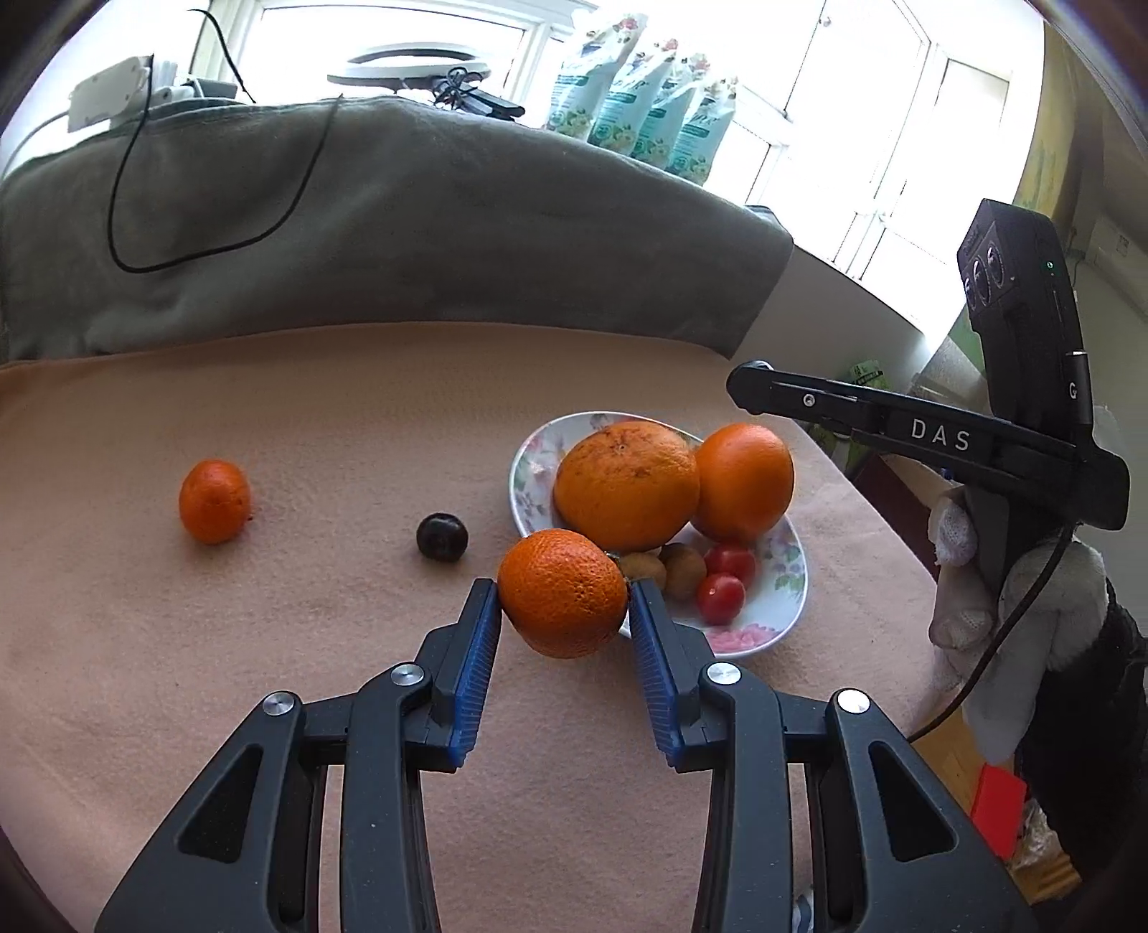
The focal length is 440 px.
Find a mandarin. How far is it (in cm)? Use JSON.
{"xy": [562, 591], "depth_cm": 10.2}
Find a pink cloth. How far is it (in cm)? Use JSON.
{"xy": [288, 647], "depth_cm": 14.7}
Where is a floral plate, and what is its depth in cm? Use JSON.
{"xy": [526, 459], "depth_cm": 23.3}
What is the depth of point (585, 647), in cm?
10.5
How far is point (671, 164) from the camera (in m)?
0.49
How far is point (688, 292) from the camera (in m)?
0.43
